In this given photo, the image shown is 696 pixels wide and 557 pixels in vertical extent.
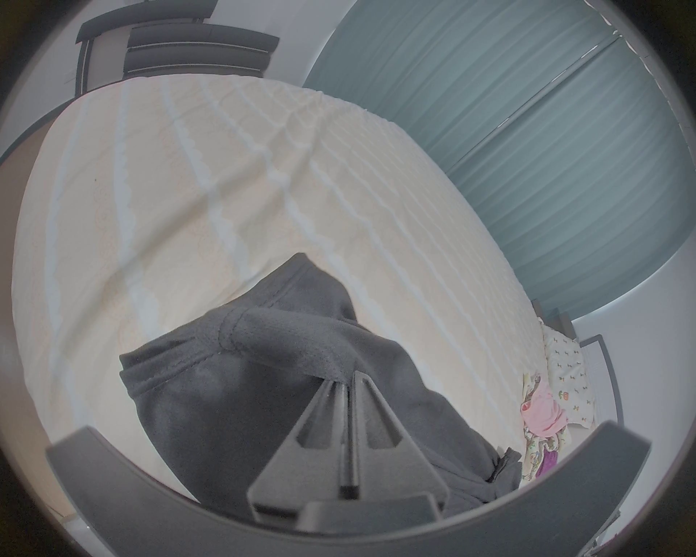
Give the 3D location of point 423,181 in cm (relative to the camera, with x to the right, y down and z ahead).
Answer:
(24.6, -31.4, 53.9)

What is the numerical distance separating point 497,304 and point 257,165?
0.618 metres

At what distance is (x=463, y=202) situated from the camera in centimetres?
81.7

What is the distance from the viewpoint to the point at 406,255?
0.267 metres

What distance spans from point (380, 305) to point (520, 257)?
5.292 feet

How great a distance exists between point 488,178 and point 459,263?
121.8 cm

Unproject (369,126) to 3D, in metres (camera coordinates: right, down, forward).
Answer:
(0.083, -0.548, 0.563)

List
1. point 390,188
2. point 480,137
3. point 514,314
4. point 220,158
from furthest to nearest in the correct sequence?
point 480,137, point 514,314, point 390,188, point 220,158

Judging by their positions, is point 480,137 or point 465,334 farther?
point 480,137

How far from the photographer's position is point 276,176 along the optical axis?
0.189 m

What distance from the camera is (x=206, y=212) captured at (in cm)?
13.3

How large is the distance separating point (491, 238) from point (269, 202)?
3.639ft

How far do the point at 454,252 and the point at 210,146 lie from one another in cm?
47.5

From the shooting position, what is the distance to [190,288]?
10.7cm

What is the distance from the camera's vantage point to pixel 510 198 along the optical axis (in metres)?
1.007

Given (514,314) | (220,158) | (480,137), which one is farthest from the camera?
(480,137)

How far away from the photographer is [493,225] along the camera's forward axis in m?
1.165

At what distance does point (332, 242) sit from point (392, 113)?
170.4 cm

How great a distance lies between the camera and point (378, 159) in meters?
0.409

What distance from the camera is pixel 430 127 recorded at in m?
1.110

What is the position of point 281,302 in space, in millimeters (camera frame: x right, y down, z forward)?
(-45, 17, 126)

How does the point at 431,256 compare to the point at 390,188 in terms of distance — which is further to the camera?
the point at 390,188

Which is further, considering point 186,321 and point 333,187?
point 333,187
